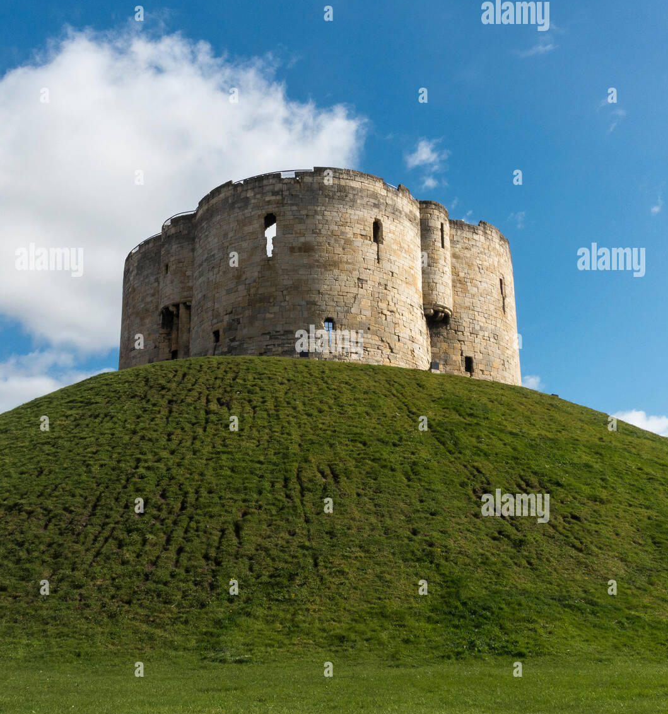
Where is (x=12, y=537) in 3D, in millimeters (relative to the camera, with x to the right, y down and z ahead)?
(-9791, 5478, 22334)

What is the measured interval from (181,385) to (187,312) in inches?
583

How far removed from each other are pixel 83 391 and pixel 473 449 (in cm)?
1783

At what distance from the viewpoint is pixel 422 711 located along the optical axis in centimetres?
1178

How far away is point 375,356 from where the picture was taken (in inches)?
1559

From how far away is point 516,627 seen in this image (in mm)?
18199

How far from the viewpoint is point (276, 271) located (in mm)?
40048

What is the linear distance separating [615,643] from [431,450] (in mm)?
10956

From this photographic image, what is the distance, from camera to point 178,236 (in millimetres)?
48724

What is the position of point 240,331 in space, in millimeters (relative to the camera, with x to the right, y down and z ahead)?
(-5066, -1387, 40097)

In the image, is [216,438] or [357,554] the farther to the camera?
[216,438]

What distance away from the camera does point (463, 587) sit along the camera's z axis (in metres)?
19.9

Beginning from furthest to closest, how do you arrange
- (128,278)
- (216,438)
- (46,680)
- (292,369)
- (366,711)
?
1. (128,278)
2. (292,369)
3. (216,438)
4. (46,680)
5. (366,711)

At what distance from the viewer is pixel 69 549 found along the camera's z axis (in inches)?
854

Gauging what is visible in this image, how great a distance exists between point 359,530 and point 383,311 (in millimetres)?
19919

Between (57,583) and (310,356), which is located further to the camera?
(310,356)

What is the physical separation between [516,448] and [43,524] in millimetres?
17307

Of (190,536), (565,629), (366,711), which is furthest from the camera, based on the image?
(190,536)

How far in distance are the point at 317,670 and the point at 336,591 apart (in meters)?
4.01

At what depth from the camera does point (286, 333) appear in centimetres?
3917

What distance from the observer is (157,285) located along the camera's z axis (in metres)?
50.8

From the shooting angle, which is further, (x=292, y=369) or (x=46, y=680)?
(x=292, y=369)

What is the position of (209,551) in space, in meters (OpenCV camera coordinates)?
(-3.65, 5.69, 21.48)
